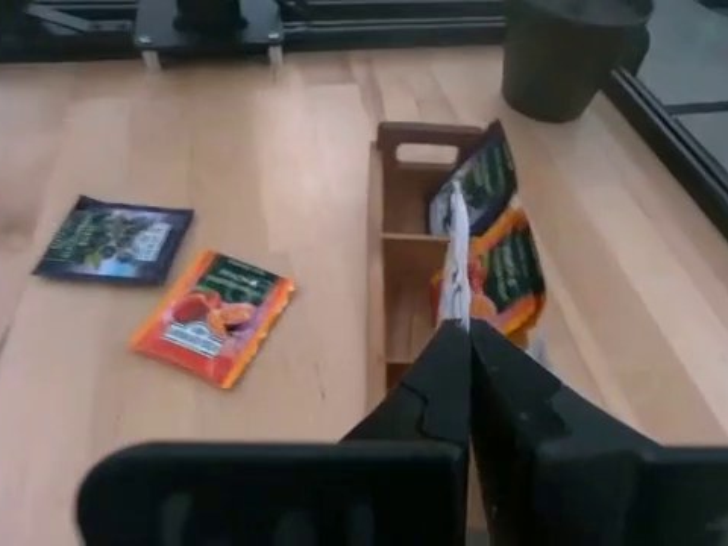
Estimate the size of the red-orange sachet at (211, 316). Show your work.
Actual size ≈ 7.2 cm
Edges: (181, 365), (246, 263)
Size in pixels = √((246 - 181)² + (365 - 263)²) = 121 px
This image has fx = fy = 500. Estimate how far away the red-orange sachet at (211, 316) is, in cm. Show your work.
Depth = focal length · actual size / size in pixels = 500 · 7.2 / 121 = 29.8 cm
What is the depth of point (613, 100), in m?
0.48
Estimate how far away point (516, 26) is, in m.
0.40
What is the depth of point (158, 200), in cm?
34.1
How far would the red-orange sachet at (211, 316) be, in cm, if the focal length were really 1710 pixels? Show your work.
Depth = focal length · actual size / size in pixels = 1710 · 7.2 / 121 = 101.8 cm
